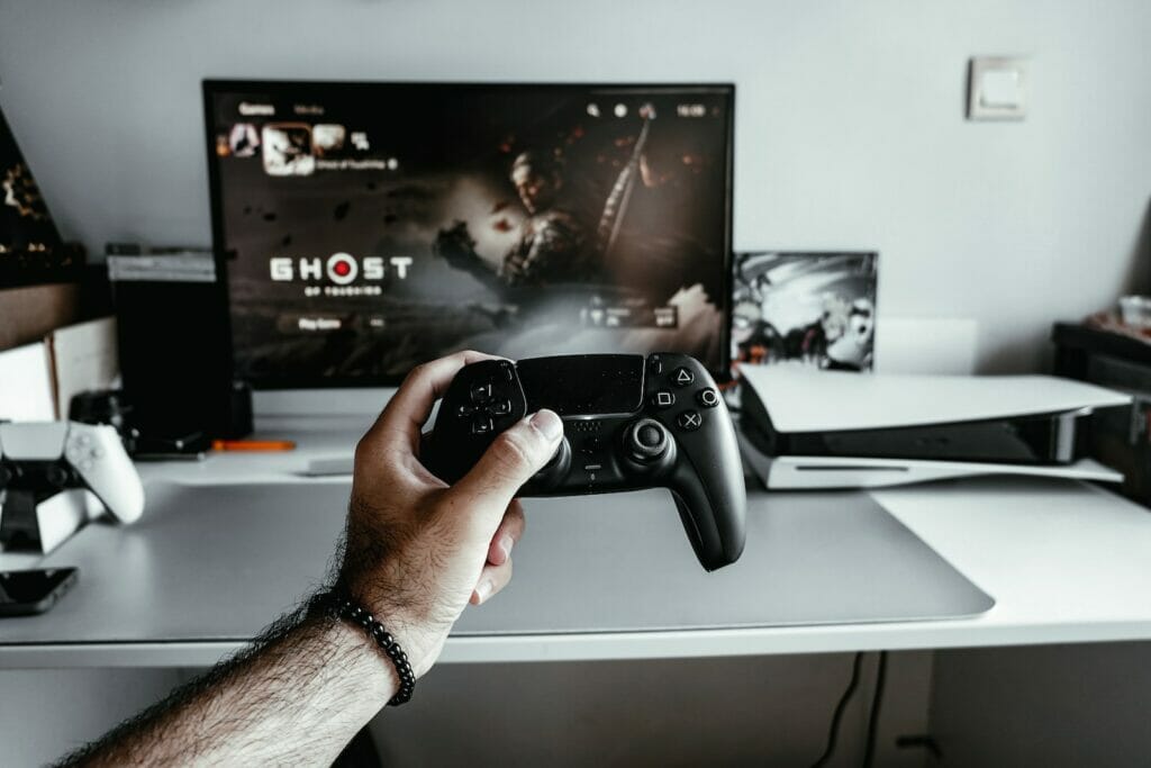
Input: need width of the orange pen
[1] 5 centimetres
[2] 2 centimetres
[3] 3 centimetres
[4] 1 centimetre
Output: [4]
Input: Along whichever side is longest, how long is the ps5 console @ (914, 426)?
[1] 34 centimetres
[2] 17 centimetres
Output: [1]
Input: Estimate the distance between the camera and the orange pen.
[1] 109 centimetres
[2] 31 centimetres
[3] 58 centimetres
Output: [1]
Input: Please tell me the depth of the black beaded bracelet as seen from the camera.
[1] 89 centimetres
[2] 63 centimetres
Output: [2]
